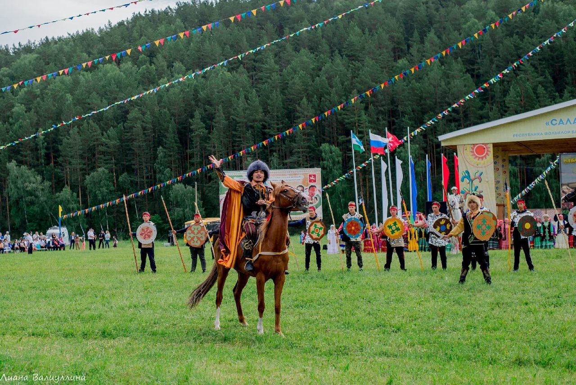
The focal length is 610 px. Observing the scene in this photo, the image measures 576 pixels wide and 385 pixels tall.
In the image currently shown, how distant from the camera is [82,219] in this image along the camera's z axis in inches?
2581

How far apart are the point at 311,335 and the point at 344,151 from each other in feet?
200

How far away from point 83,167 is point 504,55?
49748 mm

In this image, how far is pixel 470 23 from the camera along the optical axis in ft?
242

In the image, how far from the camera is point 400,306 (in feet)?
35.4

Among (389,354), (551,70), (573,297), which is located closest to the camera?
(389,354)

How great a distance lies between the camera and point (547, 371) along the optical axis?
643 centimetres

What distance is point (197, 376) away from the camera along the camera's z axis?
245 inches

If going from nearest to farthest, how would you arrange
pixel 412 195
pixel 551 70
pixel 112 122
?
pixel 412 195 < pixel 551 70 < pixel 112 122

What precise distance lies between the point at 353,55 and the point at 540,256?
61211mm

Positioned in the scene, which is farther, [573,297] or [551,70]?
[551,70]

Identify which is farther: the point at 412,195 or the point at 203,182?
the point at 203,182

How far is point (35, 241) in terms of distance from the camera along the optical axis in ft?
144

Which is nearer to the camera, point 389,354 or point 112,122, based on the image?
point 389,354

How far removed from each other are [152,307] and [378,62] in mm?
65046

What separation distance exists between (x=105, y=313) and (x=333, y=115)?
5928 cm

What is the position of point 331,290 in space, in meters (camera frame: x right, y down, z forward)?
(0.94, 2.12, 13.07)

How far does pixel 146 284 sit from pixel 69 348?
7.41 metres

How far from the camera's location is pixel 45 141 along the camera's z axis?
74.6 meters

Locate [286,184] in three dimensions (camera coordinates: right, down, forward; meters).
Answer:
(-0.02, -0.12, 8.97)

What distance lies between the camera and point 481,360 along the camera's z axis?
6.97m

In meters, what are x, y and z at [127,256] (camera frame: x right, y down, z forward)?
(-7.65, 3.06, 28.92)

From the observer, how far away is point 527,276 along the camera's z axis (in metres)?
14.3
